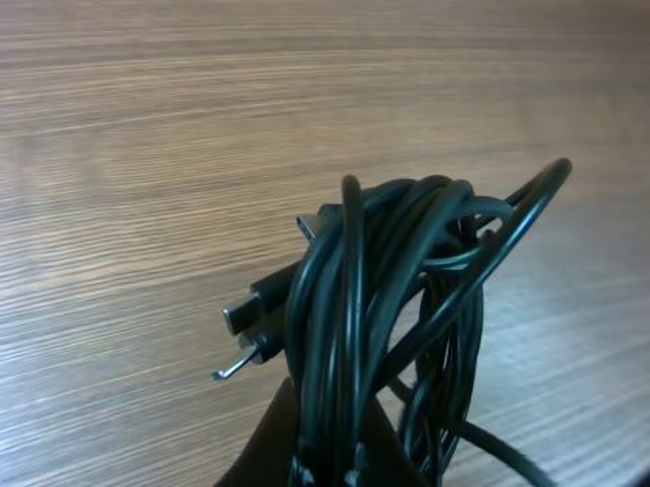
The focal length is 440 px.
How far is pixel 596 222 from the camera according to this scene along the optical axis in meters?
0.358

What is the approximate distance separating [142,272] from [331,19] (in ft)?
0.795

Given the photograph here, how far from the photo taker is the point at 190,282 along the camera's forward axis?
256 millimetres

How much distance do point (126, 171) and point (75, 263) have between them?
0.204ft

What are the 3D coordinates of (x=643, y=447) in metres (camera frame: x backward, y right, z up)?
(-0.305, 0.226, -0.144)

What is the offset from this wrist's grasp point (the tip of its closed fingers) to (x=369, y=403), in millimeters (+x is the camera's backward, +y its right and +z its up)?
(15, 8, 5)

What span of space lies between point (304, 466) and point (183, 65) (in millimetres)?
287

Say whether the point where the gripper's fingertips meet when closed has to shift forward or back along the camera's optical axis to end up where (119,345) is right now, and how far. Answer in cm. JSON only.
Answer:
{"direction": "forward", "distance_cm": 14.0}

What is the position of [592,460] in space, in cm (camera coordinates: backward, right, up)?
(-29.1, 18.1, -14.7)

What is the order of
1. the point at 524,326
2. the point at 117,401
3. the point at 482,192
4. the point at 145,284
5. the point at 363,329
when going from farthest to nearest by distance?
1. the point at 482,192
2. the point at 524,326
3. the point at 145,284
4. the point at 117,401
5. the point at 363,329

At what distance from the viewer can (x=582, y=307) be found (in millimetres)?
327

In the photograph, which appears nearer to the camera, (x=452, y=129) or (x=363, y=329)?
(x=363, y=329)

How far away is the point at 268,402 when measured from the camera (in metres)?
0.247

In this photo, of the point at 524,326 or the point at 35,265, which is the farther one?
the point at 524,326

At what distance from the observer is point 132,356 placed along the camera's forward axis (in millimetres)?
236

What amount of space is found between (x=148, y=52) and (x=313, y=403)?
291mm

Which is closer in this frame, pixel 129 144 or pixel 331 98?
pixel 129 144

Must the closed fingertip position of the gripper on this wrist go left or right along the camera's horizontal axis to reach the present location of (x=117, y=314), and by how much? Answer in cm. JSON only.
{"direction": "left", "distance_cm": 11.3}

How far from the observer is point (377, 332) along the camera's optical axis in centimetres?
8.3

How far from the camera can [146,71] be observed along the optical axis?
29.0 cm

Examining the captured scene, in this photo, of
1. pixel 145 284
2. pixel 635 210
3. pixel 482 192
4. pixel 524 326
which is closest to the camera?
pixel 145 284

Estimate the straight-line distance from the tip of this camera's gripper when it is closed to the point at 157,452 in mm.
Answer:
172

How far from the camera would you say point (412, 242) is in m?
0.091

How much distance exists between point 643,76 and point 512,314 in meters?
0.318

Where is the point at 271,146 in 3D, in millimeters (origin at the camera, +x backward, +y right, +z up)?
(-297, -36, 65)

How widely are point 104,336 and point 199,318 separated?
0.050m

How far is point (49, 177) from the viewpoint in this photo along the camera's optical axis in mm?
252
